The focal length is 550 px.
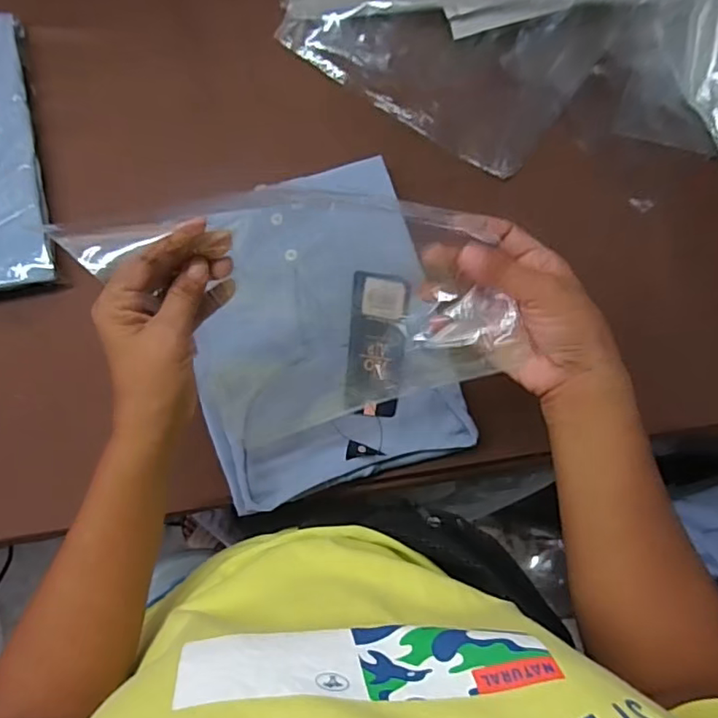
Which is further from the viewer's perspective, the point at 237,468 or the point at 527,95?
the point at 527,95

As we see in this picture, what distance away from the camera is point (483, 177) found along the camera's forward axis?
591mm

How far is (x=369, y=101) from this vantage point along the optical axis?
59.8 cm

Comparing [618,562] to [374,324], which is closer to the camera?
[618,562]

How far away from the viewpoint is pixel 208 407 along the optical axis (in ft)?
1.546

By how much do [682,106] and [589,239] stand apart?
0.468 ft

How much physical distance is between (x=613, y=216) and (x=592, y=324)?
0.274 m

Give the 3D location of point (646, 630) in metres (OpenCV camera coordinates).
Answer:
(0.170, 0.167, 0.341)

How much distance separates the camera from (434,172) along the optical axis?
59.0cm

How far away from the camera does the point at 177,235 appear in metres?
0.316

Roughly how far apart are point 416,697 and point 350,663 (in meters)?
0.028

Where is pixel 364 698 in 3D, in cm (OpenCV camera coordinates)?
(0.2, 13.1, 19.7)

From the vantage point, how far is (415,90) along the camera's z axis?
602 mm

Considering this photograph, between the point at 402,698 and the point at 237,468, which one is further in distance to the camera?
the point at 237,468

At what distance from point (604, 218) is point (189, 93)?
0.424m

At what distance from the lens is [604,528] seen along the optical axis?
362 millimetres

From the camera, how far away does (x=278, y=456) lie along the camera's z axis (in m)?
0.467

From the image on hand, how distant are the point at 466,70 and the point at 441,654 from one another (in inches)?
21.70

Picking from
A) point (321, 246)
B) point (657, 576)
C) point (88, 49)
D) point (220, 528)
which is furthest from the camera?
point (220, 528)

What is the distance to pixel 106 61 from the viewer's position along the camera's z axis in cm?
56.4

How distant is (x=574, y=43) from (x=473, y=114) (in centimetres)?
10.8

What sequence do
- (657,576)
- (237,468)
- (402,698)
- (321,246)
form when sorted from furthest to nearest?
(321,246) > (237,468) > (657,576) > (402,698)

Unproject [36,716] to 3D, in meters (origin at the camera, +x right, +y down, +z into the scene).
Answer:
(-0.175, 0.194, 0.250)
